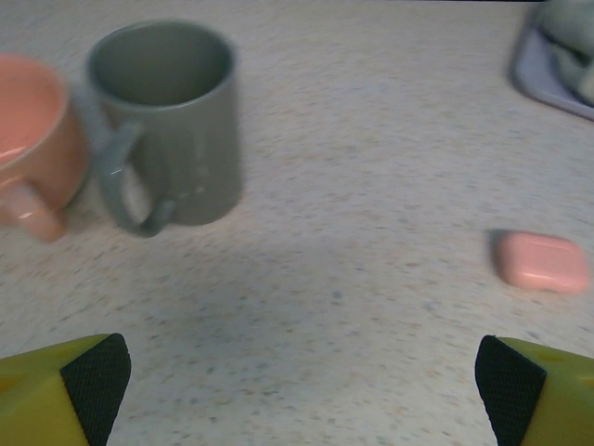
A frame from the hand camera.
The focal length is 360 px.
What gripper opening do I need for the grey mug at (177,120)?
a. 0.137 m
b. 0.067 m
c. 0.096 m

b.

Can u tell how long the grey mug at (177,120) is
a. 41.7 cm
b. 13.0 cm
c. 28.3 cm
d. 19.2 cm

b.

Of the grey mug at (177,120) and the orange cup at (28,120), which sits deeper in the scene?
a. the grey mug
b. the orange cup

b.

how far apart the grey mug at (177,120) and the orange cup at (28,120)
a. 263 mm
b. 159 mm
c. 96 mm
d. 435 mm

b.

